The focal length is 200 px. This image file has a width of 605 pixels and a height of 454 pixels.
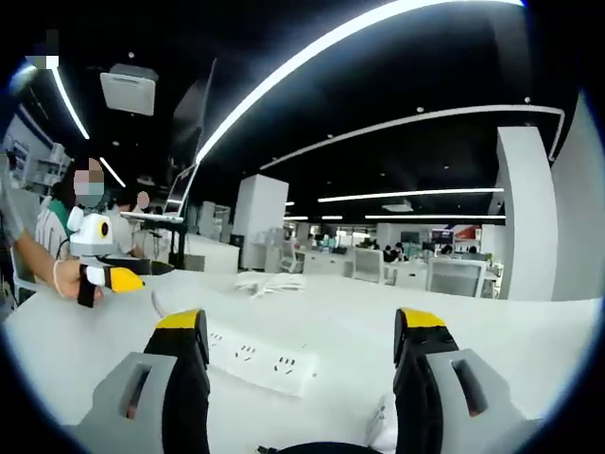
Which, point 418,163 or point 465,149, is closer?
point 465,149

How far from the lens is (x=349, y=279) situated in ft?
3.195

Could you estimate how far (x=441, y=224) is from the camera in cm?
461.3

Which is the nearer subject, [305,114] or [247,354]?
[247,354]

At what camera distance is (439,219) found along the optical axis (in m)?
4.597

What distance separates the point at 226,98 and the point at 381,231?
4610 mm

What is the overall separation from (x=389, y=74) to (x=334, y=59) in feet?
2.033

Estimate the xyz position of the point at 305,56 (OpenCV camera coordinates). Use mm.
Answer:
(35, -1574, 1368)

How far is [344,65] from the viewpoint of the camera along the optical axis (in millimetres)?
1610

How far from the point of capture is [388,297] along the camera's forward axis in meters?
0.617

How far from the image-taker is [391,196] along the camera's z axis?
14.965 ft

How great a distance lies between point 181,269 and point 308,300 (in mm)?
678

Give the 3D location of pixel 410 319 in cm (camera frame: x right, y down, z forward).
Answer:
(5.5, 4.7, 8.2)

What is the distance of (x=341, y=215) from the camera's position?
5242 millimetres

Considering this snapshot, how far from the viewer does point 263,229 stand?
4.727 meters

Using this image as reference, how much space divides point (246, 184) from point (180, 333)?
207.88 inches

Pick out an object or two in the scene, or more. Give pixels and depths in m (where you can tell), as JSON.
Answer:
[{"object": "power strip", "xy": [248, 357], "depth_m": 0.175}, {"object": "charger", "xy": [382, 430]}]
